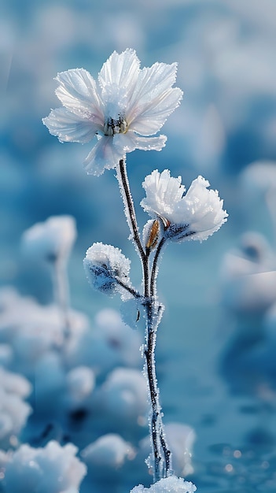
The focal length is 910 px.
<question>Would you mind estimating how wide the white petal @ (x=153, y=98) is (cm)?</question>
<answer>1.3cm wide.</answer>
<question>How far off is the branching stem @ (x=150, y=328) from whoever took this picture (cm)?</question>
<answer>27.5cm.</answer>
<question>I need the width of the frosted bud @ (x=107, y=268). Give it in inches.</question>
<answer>I'd say 0.5in.</answer>
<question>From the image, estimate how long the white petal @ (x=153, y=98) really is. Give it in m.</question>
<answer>around 0.021m</answer>
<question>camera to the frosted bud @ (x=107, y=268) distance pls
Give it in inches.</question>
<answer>10.8in, roughly.</answer>
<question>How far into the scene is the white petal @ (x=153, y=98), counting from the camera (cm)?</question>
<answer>That's 26.5cm.</answer>
